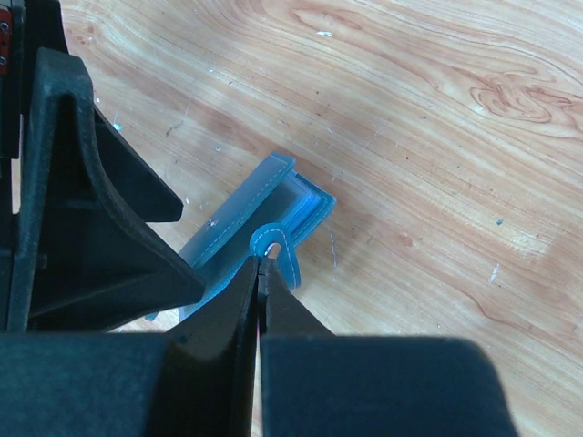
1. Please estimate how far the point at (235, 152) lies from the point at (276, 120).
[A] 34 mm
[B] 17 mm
A
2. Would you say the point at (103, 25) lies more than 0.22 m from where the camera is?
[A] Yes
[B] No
A
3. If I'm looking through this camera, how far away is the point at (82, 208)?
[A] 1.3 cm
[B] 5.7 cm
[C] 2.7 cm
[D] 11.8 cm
D
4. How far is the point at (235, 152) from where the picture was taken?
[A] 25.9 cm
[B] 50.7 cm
A
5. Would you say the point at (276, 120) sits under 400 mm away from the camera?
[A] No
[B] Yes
B
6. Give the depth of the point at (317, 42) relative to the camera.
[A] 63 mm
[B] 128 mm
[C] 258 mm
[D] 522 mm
C
